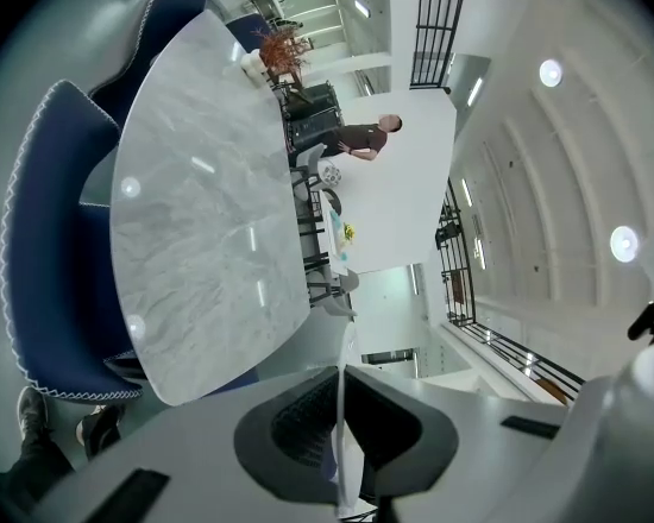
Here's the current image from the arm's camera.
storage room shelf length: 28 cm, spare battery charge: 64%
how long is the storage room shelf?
the storage room shelf is 28 cm long.
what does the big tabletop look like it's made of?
it looks like polished marble or a similar veined stone.
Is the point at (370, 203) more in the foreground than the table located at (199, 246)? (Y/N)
N
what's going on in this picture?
it's a sideways wide-angle view of a bright indoor space with a curved white ceiling, a pale shiny table, dark blue chairs and a person standing in the background.
